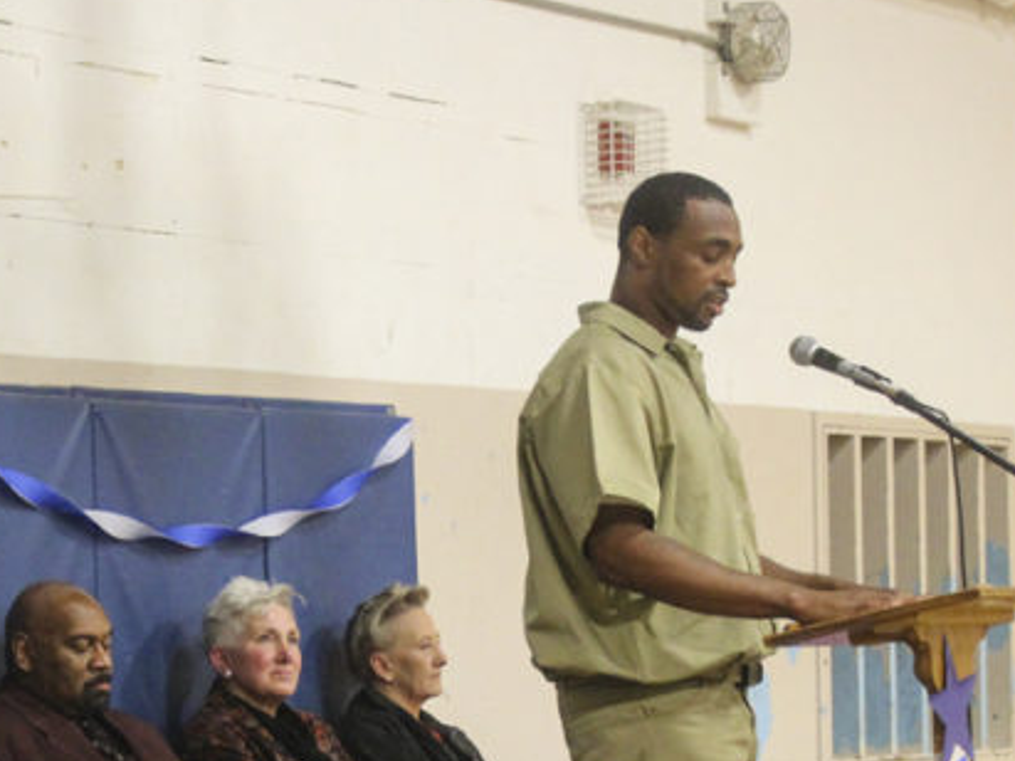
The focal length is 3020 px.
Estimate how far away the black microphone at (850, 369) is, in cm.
412.5
